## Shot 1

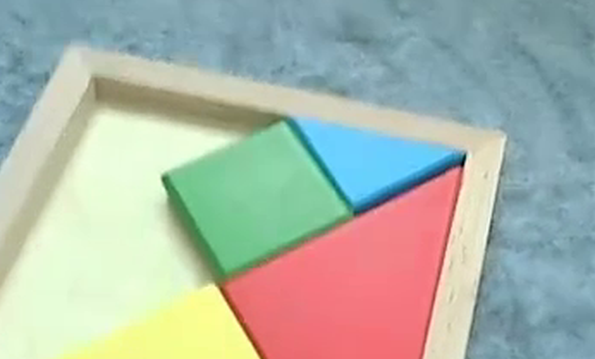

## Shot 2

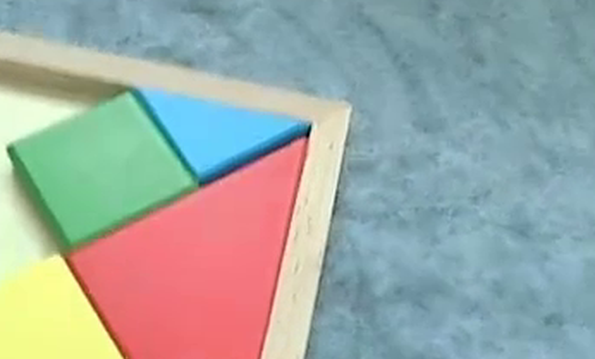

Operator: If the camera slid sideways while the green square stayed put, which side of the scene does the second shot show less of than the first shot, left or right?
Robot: Left
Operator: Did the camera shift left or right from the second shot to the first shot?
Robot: Left
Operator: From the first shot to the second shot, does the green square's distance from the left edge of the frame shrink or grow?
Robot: Shrink
